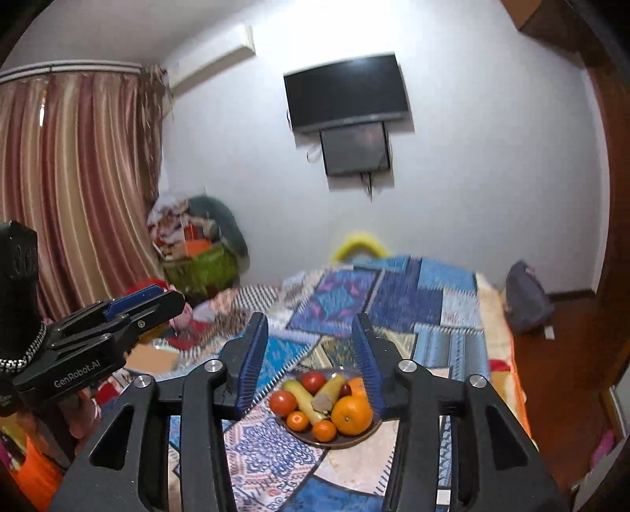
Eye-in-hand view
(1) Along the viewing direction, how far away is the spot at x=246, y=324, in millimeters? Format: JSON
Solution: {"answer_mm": 1065}
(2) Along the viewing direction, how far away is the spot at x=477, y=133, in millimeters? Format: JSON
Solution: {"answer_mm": 1035}
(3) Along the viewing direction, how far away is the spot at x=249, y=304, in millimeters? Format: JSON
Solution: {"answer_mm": 1114}
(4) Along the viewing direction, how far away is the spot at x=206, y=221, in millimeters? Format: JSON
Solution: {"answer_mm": 1683}
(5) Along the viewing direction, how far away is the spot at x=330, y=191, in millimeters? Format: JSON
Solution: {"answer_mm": 1504}
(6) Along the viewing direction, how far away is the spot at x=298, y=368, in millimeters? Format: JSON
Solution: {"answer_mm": 500}
